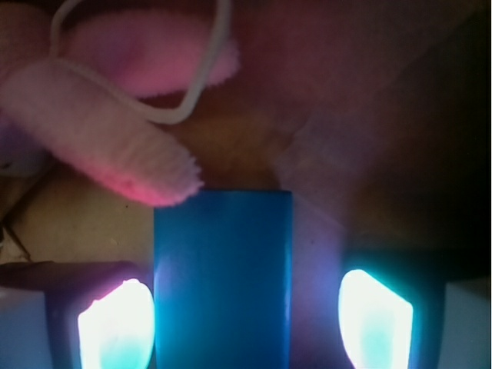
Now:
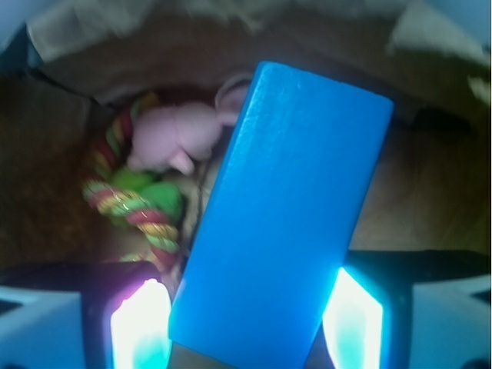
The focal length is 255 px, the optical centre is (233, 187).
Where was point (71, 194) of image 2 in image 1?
out of view
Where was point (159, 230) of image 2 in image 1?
out of view
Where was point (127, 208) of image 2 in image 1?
out of view
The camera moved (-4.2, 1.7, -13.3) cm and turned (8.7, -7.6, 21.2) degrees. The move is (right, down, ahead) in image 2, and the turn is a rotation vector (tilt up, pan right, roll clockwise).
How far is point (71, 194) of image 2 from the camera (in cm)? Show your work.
In image 1: out of view, so can't triangulate
Estimated depth ≈ 19.6 cm
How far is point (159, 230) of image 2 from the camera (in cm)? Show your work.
In image 1: out of view, so can't triangulate
Estimated depth ≈ 15.2 cm
